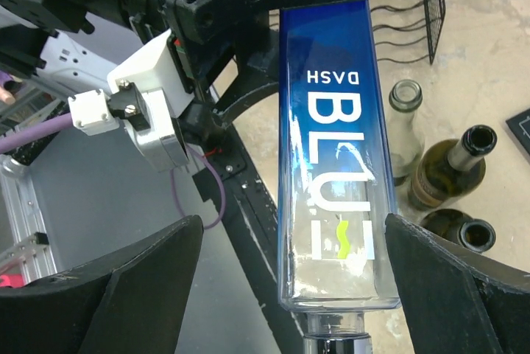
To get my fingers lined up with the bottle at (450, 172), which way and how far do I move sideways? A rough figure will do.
18 cm to the right.

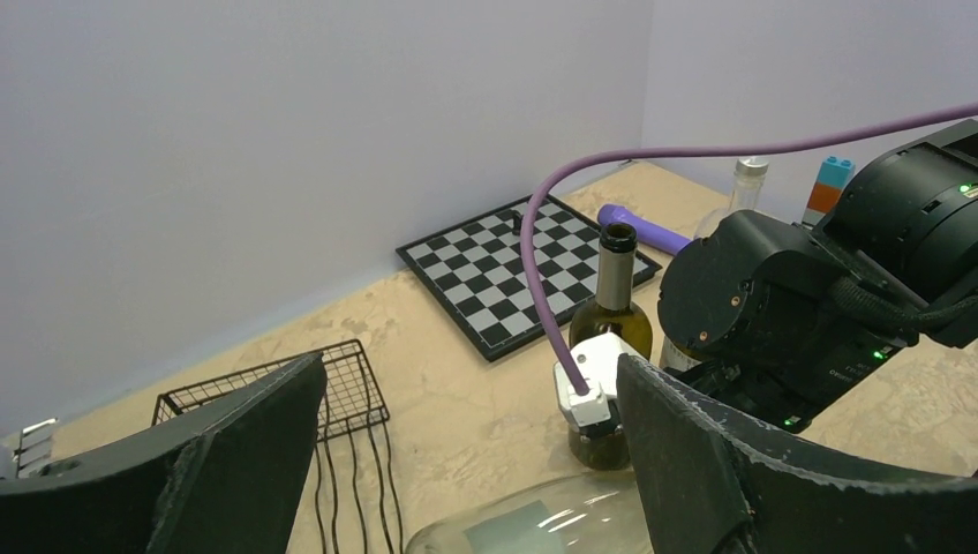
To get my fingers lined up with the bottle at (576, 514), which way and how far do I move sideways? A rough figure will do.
9 cm to the right.

